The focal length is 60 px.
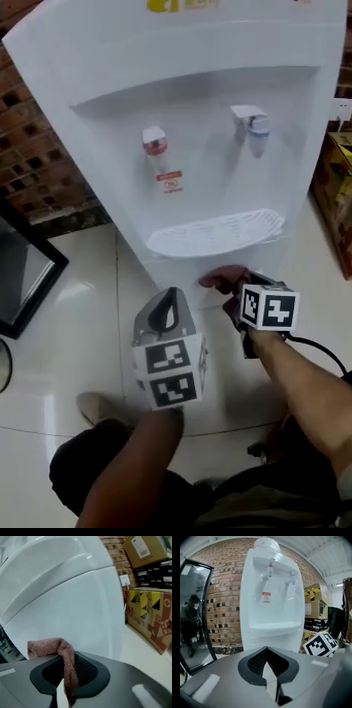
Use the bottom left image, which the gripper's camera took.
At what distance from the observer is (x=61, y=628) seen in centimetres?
8.7

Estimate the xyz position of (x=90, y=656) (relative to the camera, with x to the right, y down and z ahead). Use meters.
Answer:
(0.009, 0.052, 0.089)

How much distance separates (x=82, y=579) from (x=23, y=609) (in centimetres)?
10.2

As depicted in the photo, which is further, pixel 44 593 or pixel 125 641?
pixel 125 641

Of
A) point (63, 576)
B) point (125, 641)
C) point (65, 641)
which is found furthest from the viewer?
point (125, 641)

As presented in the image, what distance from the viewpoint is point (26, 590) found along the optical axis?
55 mm

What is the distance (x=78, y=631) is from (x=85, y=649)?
4.4cm

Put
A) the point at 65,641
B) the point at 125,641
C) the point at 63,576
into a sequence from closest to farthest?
the point at 63,576 → the point at 65,641 → the point at 125,641

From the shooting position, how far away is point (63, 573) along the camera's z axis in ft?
0.189

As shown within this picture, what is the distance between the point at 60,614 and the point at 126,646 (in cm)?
46.3

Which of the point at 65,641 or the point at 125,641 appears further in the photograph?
the point at 125,641

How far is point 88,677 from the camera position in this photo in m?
0.066

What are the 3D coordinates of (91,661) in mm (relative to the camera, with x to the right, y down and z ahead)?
(8, 49, 72)

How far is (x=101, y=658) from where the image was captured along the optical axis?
0.080 m

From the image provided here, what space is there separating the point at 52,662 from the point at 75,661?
1.64 inches

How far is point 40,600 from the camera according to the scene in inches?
2.61

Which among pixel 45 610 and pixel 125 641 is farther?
pixel 125 641

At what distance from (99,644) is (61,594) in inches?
3.96

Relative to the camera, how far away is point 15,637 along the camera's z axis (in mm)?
88

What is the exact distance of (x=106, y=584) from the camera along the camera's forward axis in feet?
0.229

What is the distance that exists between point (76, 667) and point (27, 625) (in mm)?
116

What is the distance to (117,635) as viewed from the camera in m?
0.105

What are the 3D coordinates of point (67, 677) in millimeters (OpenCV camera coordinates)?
(-26, 93, 77)
